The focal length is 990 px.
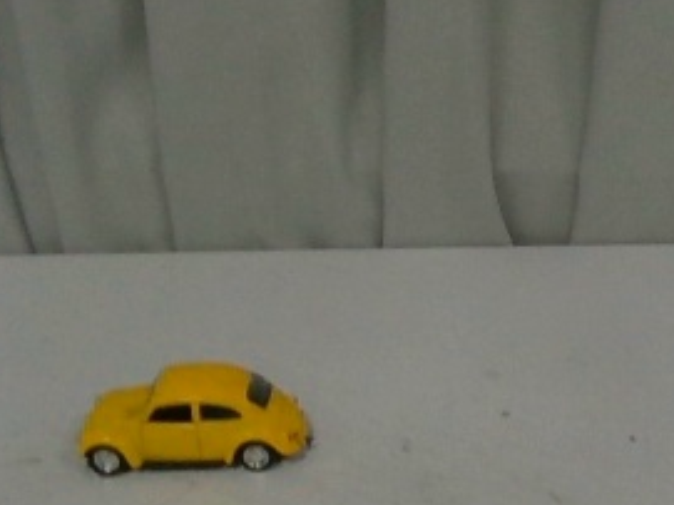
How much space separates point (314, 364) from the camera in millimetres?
612

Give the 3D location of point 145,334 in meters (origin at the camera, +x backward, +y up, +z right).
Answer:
(-0.659, -0.055, -0.125)

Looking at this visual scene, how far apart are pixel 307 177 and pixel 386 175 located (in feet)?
0.177

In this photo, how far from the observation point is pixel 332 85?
65.5cm

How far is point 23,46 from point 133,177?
0.106 meters

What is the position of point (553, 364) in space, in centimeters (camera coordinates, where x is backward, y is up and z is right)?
(-59.8, -6.9, 13.3)

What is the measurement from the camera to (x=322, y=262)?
0.737 m

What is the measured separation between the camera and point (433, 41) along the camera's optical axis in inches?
24.77

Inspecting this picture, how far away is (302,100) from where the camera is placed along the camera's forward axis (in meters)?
0.658

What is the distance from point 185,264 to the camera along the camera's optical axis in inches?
29.26

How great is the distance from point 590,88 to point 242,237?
0.252 metres

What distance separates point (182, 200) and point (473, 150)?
198 mm

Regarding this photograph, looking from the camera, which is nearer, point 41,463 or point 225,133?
point 41,463

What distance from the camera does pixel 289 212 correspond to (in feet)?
2.260

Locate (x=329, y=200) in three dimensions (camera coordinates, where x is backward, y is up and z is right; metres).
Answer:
(-0.685, 0.034, -0.004)

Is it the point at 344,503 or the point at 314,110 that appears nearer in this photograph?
the point at 344,503

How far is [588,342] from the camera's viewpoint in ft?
2.036

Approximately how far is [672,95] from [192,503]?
39.1 centimetres

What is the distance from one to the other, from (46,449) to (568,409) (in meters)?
0.292

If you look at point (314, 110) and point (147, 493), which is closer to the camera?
point (147, 493)

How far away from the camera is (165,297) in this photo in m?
0.704
